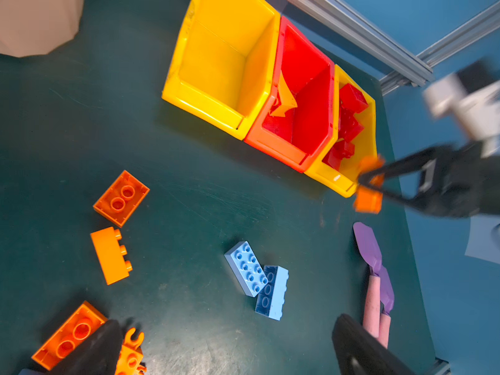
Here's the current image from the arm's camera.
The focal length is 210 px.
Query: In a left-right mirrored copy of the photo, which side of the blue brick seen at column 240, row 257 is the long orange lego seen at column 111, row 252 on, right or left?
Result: Right
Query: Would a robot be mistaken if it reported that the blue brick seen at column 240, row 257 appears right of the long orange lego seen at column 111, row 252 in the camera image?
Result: No
